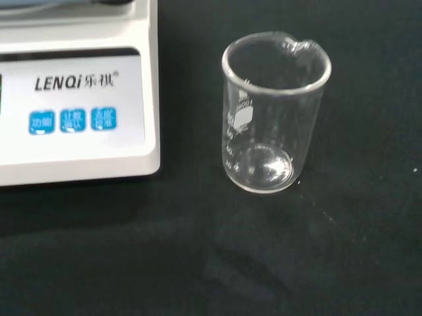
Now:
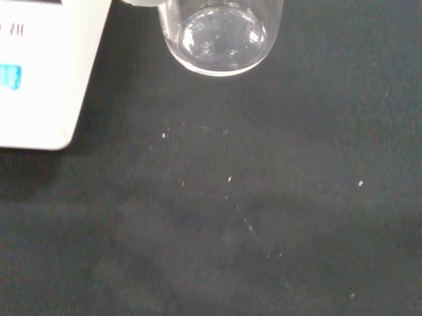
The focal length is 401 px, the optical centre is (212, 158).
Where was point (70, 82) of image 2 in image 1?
[156, 115]
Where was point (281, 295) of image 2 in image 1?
[375, 270]
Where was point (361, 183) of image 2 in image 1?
[415, 169]
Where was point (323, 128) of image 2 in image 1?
[368, 127]
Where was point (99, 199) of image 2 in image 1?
[192, 213]
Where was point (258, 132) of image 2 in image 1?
[312, 139]
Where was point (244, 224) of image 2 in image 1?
[325, 216]
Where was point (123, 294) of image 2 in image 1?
[236, 288]
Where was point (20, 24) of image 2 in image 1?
[108, 75]
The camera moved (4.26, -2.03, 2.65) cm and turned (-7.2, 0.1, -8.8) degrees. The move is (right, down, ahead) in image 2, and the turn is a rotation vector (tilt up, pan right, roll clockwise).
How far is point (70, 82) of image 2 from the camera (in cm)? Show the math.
Same point in image 1: (156, 115)
Lens distortion: small
With the camera's turn undone = (156, 115) rotated by (7.2, -0.1, 8.8) degrees = (165, 55)
Disparity in x = 165 - 70 = 95 px
Pixels from centre = 165 - 212 = -47 px
Depth = (focal length · move right - pixels from centre · move ahead) / disparity = (401 · 4.26 - (-47) · 2.65) / 95 = (1708.26 - (-124.55)) / 95 = 1832.81 / 95 = 19.3 cm
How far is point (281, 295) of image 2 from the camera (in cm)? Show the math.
Same point in image 1: (375, 270)
Lens distortion: small
With the camera's turn undone = (375, 270) rotated by (7.2, -0.1, 8.8) degrees = (355, 240)
Disparity in x = 355 - 281 = 74 px
Pixels from centre = 355 - 212 = 143 px
Depth = (focal length · move right - pixels from centre · move ahead) / disparity = (401 · 4.26 - 143 · 2.65) / 74 = (1708.26 - 378.95) / 74 = 1329.31 / 74 = 18.0 cm
